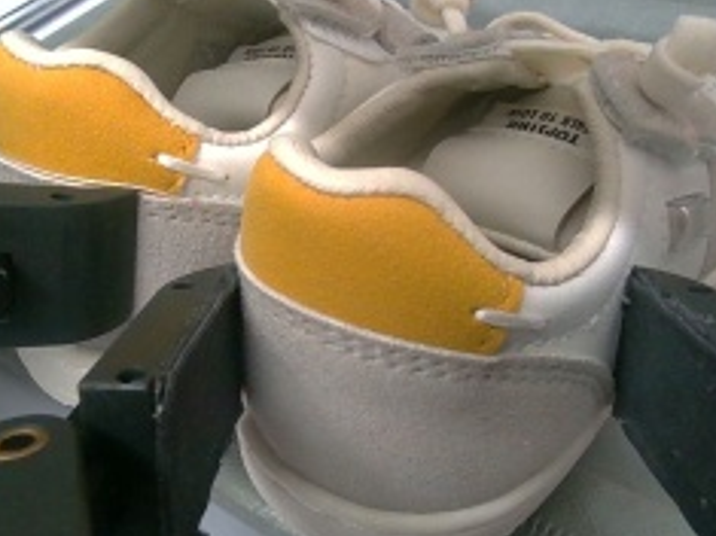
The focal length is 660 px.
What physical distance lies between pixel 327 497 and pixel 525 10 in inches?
8.86

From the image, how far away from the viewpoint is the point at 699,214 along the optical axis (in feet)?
0.321

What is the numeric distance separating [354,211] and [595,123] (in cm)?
3.5

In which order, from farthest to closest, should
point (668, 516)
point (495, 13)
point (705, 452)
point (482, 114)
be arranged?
point (495, 13) → point (668, 516) → point (482, 114) → point (705, 452)

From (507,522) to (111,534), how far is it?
0.053 meters

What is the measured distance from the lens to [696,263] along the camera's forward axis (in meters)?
0.102

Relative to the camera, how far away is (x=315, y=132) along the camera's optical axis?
0.098 meters

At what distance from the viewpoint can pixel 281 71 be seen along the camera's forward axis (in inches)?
4.76

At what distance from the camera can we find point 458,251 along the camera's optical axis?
0.072 meters

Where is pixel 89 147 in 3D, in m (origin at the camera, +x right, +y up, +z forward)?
(-0.041, 0.018, 0.103)

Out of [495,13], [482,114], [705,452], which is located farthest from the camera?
[495,13]

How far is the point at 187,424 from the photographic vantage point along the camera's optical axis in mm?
70

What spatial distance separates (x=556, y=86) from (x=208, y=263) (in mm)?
55

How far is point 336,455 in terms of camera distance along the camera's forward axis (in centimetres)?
8.6

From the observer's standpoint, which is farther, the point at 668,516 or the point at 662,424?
the point at 668,516

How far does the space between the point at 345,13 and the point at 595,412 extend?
7.2cm

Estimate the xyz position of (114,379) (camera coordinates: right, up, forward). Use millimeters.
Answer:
(-24, -11, 64)

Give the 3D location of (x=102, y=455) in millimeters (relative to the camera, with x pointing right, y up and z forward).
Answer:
(-25, -18, 64)

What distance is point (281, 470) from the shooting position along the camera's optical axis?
9.2 centimetres

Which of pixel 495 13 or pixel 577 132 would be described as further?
pixel 495 13

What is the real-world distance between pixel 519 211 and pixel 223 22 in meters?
0.082

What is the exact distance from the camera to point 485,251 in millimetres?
73

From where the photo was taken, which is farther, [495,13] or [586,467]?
[495,13]
